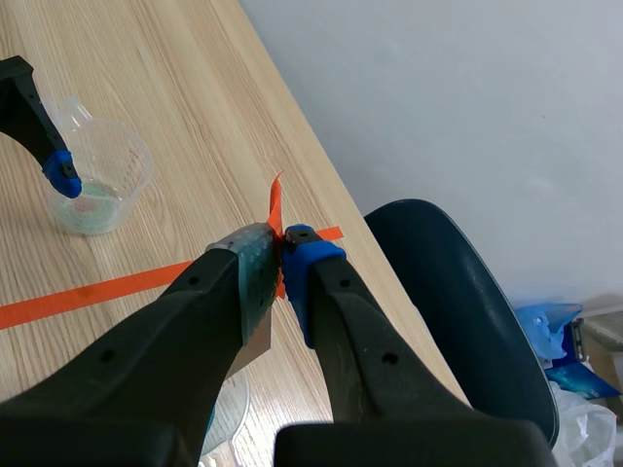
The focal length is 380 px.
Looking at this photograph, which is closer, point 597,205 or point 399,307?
point 399,307

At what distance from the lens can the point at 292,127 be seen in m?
0.647

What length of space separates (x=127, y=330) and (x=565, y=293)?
77.95 inches

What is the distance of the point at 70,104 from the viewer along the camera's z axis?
35.2 cm

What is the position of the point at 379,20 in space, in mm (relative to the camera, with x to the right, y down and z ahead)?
(139, -475, 853)

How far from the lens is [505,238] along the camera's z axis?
1.413 metres

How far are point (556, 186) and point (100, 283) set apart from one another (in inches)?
50.48

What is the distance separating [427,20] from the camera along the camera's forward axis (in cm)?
84.4

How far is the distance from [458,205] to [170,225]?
1078mm

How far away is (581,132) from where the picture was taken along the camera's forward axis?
1.032 meters

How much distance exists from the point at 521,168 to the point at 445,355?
2.627ft

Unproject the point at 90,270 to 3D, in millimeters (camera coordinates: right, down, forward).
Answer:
(-221, 38, 366)

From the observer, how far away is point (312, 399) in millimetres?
421

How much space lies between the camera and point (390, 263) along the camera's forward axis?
0.631 meters

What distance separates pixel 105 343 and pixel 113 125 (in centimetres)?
35.7

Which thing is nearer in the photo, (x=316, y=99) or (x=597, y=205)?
(x=316, y=99)

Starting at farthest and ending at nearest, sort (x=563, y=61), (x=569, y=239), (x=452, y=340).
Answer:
(x=569, y=239) > (x=563, y=61) > (x=452, y=340)

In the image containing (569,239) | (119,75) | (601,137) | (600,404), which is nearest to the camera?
(119,75)

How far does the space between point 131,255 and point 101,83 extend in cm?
25.0

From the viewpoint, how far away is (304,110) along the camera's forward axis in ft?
3.453

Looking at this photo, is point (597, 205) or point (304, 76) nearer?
point (304, 76)

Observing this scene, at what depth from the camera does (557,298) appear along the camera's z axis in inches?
67.25

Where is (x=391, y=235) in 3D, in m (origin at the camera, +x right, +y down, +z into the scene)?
(0.123, 0.008, 0.634)
